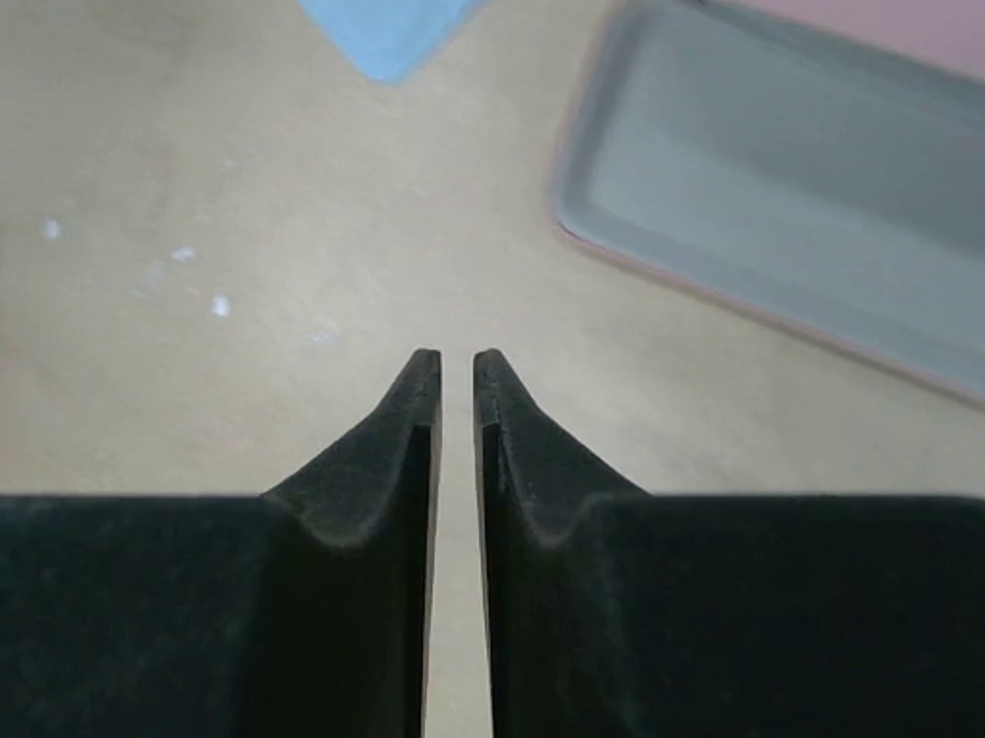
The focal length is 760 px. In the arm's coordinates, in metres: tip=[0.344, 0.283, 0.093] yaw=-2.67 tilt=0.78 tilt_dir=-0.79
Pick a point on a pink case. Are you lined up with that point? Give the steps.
Pink case: pixel (962, 18)
Spot straight below the gripper: (535, 296)
Gap right in the image ≈ 0.081 m
Gap up in the image ≈ 0.060 m
Image right, in the arm's axes = (cos(yaw), sin(yaw)) = (cos(-2.67), sin(-2.67)) = (-0.891, -0.454)
Image up, in the arm's axes = (-sin(yaw), cos(yaw)) = (0.454, -0.891)
Move = gap right · image right + gap up · image up = 0.081 · (-0.891, -0.454) + 0.060 · (0.454, -0.891) = (-0.045, -0.090) m
New position = tip + move = (0.344, 0.283) + (-0.045, -0.090) = (0.299, 0.193) m
Length of the move = √((-0.045)² + (-0.090)²) = 0.101 m
Lined up (within 0.02 m)? 0.101 ≥ 0.02, so no
